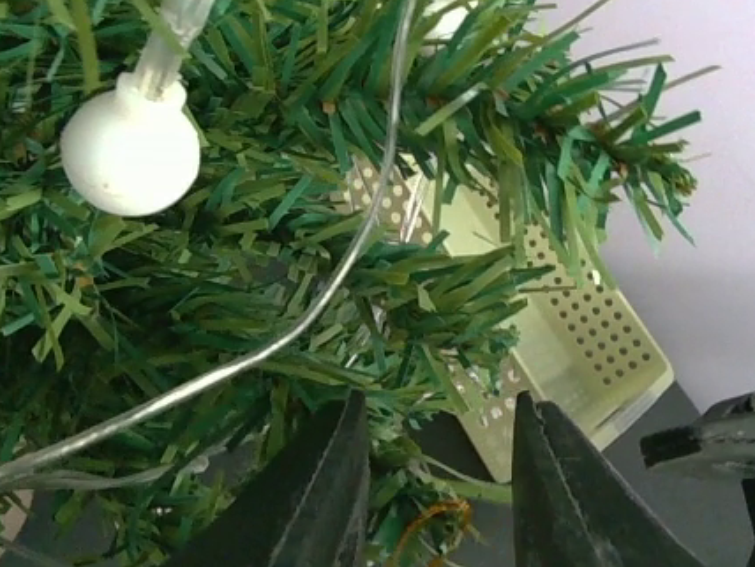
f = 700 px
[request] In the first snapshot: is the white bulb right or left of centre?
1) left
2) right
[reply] 1
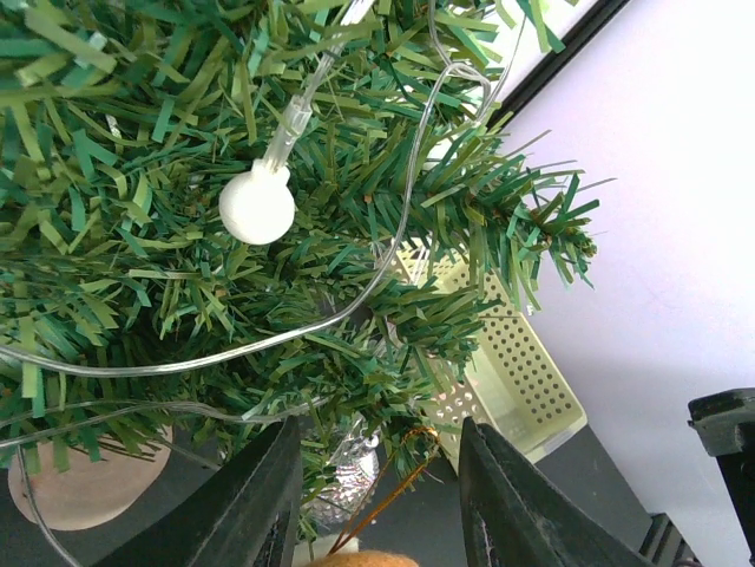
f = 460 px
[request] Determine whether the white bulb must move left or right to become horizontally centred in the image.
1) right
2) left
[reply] 1
